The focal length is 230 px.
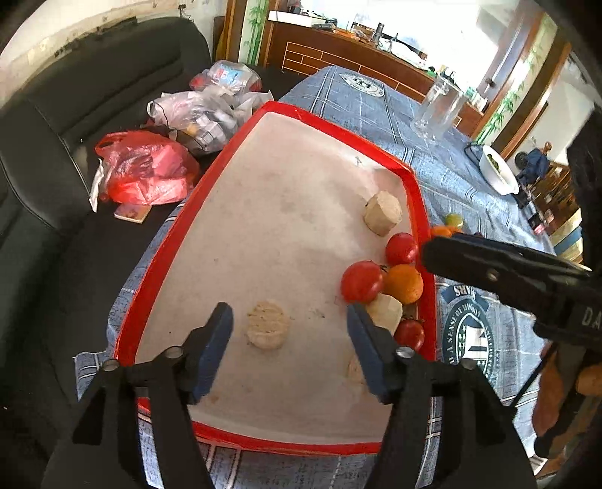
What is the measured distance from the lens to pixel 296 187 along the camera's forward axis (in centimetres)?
21.2

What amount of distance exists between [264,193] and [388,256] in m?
0.123

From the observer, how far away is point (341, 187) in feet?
0.764

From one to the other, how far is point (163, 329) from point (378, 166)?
28.5cm

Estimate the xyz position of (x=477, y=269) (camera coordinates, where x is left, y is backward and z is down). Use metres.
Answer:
(-0.081, -0.075, 0.010)

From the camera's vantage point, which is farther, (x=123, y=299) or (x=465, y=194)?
(x=465, y=194)

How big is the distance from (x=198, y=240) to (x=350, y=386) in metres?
0.152

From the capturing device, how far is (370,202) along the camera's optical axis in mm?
209

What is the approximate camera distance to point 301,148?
24.3 centimetres

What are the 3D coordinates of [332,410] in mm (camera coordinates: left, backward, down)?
(-29, -128, 112)

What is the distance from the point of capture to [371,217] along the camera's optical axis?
0.677 ft

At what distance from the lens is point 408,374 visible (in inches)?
2.40

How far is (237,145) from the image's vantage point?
0.641 ft

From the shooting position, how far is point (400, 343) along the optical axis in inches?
5.78

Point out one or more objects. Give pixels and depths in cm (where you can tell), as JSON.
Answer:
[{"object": "white bowl", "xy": [499, 175]}, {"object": "red-rimmed white tray", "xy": [166, 241], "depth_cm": 12.6}, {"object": "glass jug", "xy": [438, 107]}, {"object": "red plastic bag", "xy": [145, 171], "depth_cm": 46.9}, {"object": "black sofa", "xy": [57, 124]}]

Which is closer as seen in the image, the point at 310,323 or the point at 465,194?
the point at 310,323

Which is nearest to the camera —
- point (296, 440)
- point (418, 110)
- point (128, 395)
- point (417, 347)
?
point (128, 395)

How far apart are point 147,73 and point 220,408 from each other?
3.261 ft
